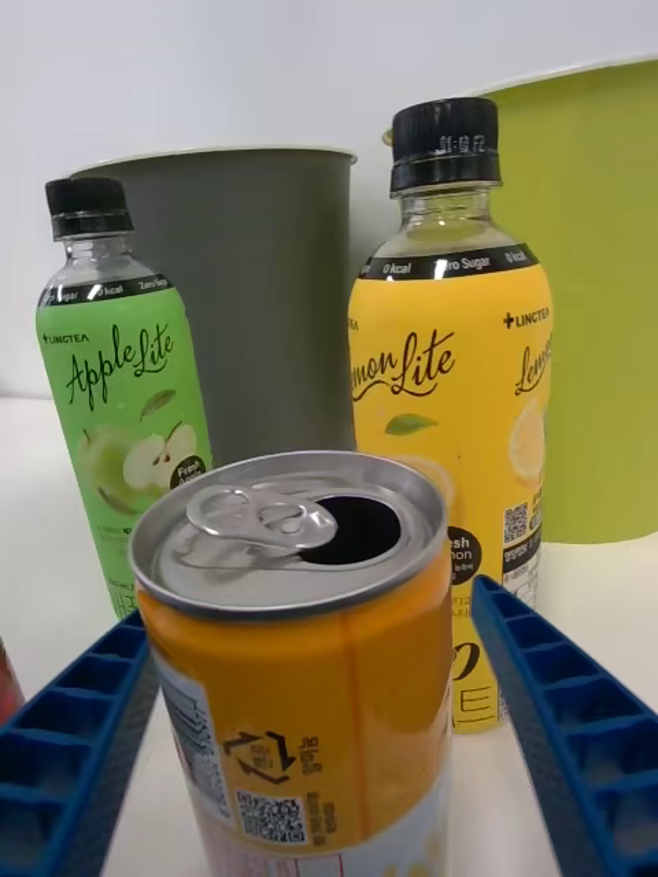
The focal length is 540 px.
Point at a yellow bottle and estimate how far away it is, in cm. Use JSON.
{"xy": [451, 339], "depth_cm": 14.4}
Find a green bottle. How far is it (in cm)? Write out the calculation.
Pixel: (117, 354)
Endpoints: (57, 406), (195, 371)
Size in the image = √((195 - 57)² + (406 - 371)²) = 142 px
Actual size ≈ 6.0 cm
Distance = focal length · actual size / size in the image = 540 · 6.0 / 142 = 22.8 cm
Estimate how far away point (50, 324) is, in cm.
21.4
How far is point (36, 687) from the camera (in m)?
0.243
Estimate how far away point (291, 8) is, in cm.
42.8
